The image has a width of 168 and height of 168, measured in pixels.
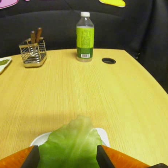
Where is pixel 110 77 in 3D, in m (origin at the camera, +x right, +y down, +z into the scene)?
(0.085, -0.027, 0.376)

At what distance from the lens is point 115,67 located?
17.02 inches

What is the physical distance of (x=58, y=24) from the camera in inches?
21.06

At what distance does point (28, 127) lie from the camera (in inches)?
8.02

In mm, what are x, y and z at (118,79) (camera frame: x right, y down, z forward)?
(109, -19, 368)

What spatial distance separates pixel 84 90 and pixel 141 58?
28.22 inches

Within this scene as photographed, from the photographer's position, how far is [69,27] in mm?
561

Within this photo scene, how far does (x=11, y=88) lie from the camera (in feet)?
1.03

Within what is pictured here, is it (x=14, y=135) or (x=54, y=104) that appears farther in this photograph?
(x=54, y=104)

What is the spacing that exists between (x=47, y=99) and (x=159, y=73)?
0.77 meters

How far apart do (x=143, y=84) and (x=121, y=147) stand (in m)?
0.25

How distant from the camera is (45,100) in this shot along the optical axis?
27.7 cm

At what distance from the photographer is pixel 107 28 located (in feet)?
2.05

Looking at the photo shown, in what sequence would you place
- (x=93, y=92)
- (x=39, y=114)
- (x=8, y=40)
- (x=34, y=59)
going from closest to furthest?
(x=39, y=114) < (x=93, y=92) < (x=34, y=59) < (x=8, y=40)

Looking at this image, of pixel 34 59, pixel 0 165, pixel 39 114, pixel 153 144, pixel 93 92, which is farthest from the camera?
pixel 34 59

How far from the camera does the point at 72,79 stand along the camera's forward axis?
35.7 centimetres

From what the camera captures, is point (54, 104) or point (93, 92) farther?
point (93, 92)

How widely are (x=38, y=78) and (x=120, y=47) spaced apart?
0.61 m

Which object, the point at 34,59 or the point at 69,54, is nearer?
the point at 34,59

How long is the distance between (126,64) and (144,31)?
0.48 metres

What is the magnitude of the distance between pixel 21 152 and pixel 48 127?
0.11 meters

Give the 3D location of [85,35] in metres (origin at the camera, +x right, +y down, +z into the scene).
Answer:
(0.008, -0.191, 0.379)

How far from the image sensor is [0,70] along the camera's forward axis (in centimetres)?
38.3
